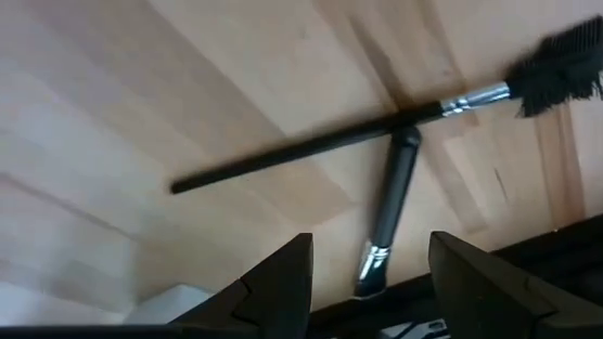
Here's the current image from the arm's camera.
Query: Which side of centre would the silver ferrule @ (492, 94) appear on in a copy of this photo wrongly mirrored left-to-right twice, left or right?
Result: right
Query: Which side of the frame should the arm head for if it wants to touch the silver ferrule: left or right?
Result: right
